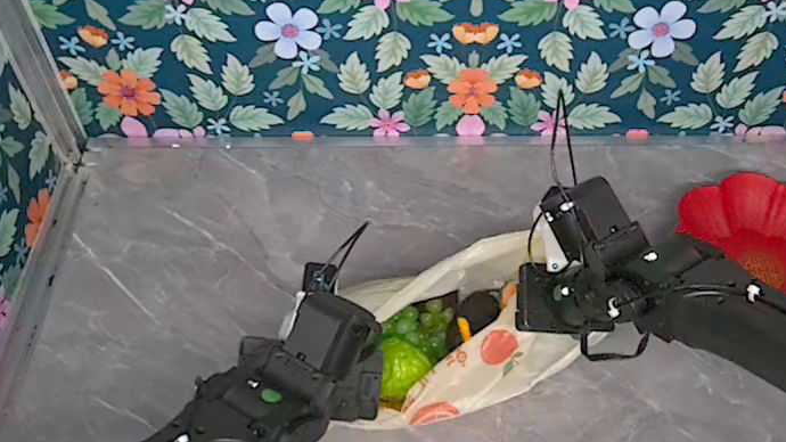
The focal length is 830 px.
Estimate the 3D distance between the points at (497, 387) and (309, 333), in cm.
27.6
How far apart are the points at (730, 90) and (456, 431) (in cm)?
64.3
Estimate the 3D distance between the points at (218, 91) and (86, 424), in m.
0.49
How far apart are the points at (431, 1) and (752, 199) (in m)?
0.51
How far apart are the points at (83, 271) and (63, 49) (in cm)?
30.9
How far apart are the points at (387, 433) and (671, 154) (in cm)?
60.2
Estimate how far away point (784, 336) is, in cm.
56.4
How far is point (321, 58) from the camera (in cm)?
115.8
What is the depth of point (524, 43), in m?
1.14
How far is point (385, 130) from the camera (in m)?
1.26
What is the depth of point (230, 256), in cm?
110.8
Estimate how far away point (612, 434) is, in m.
0.95
